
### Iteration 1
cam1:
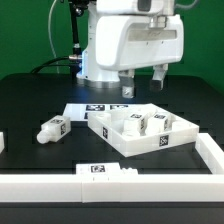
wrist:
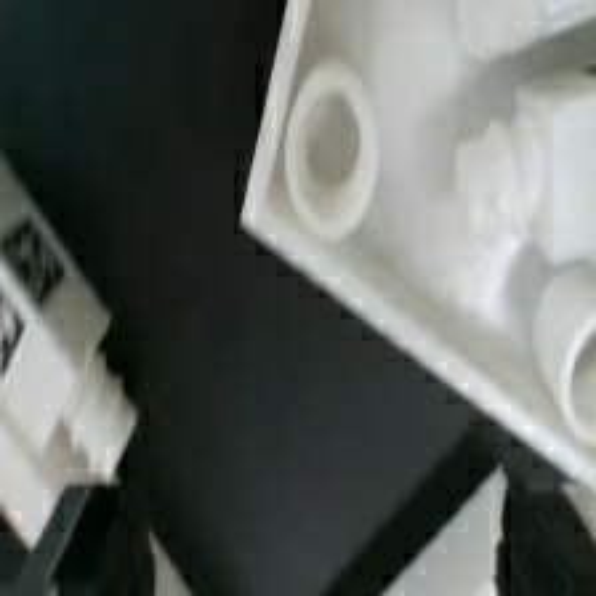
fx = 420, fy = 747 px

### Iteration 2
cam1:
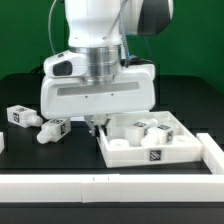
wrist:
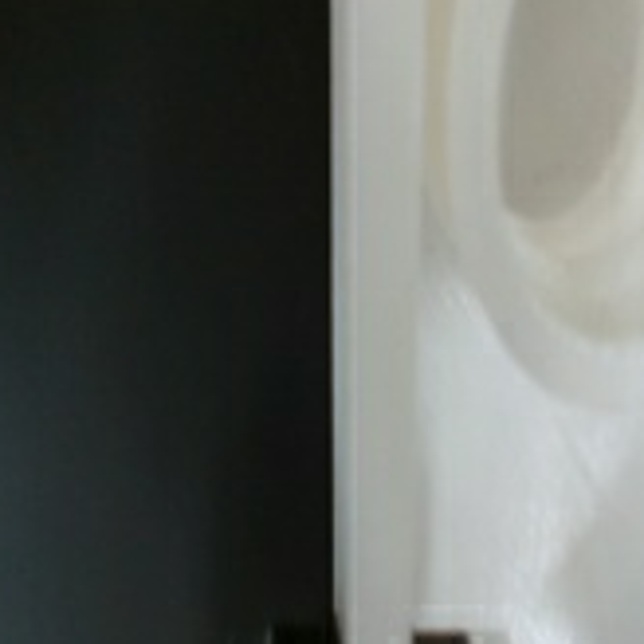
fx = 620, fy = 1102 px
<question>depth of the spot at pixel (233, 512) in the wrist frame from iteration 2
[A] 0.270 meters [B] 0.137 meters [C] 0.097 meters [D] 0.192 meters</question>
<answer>C</answer>
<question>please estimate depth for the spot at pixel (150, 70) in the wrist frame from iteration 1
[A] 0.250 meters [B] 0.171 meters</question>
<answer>B</answer>
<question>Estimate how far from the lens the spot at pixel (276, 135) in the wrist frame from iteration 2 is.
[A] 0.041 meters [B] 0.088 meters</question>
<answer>B</answer>
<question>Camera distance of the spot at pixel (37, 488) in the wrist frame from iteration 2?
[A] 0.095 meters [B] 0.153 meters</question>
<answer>A</answer>
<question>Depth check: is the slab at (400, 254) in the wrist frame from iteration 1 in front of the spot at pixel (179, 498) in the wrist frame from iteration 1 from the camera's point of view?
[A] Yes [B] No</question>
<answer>A</answer>
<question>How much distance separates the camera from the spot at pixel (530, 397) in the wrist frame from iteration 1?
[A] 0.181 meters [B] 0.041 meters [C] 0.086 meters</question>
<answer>A</answer>
